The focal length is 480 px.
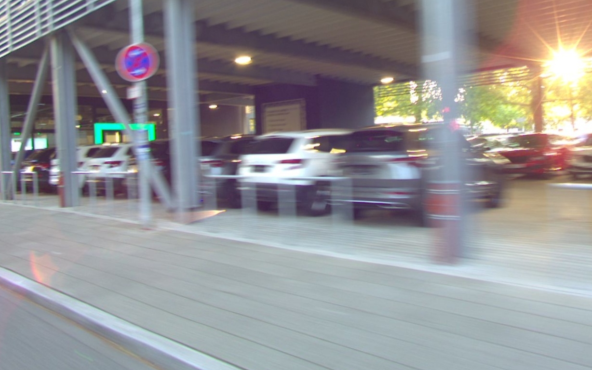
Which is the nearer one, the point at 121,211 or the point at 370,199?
the point at 370,199

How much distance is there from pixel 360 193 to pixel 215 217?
3372 millimetres

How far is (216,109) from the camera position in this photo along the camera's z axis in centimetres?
3789

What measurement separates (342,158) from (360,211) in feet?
3.74

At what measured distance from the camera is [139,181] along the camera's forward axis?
12.0 m

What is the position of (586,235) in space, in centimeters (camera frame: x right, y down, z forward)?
(378, 64, 615)

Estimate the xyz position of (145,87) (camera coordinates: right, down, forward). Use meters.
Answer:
(-7.77, -4.94, 25.01)

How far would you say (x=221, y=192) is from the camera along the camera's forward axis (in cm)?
1029

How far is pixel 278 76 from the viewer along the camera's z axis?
24.7 m

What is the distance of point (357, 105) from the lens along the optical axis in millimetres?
29348

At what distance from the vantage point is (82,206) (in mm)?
12625

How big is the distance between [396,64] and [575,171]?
11.2m

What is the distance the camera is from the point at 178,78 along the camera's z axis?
27.5 feet

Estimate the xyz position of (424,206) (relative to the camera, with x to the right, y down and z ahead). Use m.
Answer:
(1.91, 0.31, 7.06)

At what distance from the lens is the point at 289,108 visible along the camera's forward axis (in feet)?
92.3

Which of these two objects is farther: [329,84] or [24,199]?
[329,84]

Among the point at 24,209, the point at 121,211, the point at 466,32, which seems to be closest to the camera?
the point at 466,32

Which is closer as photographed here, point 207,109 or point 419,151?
point 419,151

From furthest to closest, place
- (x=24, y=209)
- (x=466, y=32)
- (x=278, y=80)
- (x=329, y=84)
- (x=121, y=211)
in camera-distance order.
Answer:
1. (x=329, y=84)
2. (x=278, y=80)
3. (x=24, y=209)
4. (x=121, y=211)
5. (x=466, y=32)

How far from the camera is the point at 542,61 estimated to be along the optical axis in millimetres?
23129

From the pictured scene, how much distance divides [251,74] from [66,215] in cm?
1412

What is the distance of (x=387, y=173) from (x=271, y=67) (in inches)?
705

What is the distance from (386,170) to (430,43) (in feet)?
7.80
